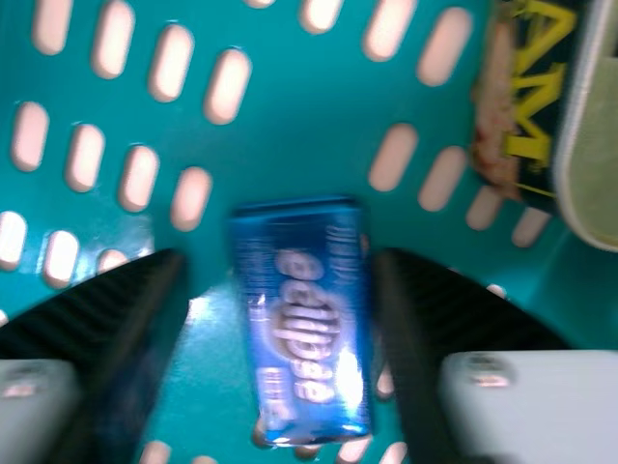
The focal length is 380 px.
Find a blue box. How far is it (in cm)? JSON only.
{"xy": [304, 319], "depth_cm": 12.0}
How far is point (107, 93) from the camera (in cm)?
11.2
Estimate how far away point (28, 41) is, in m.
0.107
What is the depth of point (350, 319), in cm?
12.0
